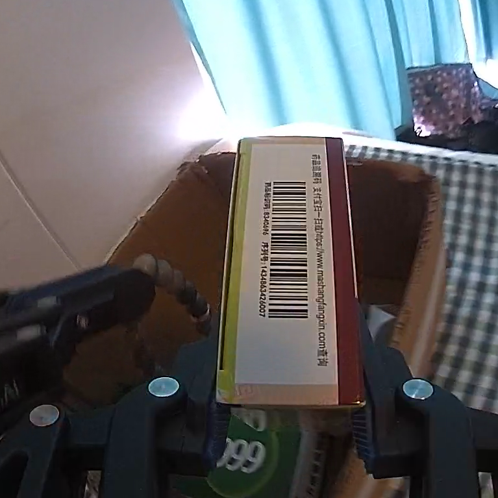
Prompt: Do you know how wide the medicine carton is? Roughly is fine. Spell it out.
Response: Three centimetres

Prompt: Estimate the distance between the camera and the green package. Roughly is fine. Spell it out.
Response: Nineteen centimetres

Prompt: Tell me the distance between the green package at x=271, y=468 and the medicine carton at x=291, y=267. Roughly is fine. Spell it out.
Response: Sixteen centimetres

